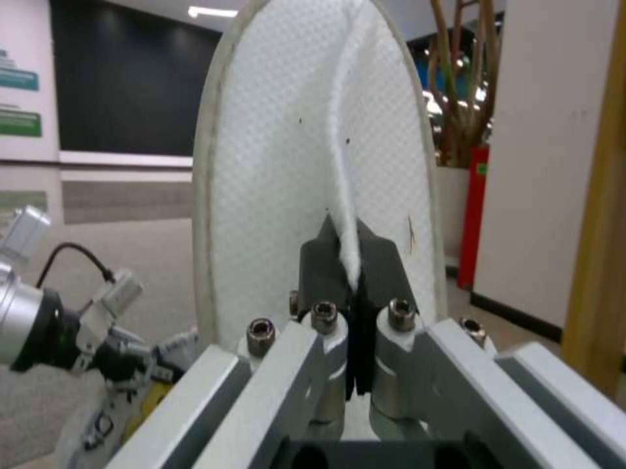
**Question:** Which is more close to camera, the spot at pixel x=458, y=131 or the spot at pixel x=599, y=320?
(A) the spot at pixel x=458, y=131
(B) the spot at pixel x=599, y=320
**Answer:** B

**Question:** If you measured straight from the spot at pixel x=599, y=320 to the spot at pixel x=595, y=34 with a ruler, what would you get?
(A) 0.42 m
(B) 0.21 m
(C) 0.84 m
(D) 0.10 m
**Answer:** C

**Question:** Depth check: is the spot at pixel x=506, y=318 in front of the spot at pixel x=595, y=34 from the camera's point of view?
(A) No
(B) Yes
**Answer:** A

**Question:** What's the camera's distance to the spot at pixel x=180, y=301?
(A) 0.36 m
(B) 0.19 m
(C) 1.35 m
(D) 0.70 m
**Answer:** C

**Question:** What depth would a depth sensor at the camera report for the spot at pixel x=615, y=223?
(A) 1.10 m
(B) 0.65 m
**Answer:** B

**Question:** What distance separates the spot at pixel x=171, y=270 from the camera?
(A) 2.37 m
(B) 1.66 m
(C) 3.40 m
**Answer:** B

